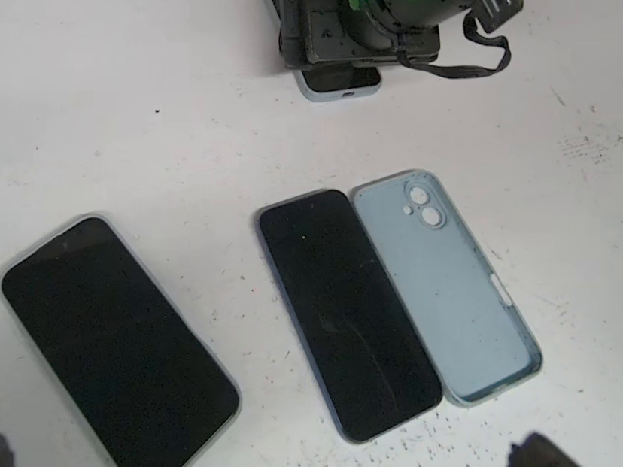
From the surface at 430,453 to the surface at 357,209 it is 153 mm.
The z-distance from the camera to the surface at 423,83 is 459 mm.
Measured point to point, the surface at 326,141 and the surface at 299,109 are 35 mm apart.
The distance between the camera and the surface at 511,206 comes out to 419 mm.
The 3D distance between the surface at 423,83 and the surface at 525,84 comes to 107 mm.
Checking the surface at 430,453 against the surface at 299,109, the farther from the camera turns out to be the surface at 299,109.
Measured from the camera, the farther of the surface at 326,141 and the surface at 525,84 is the surface at 525,84.
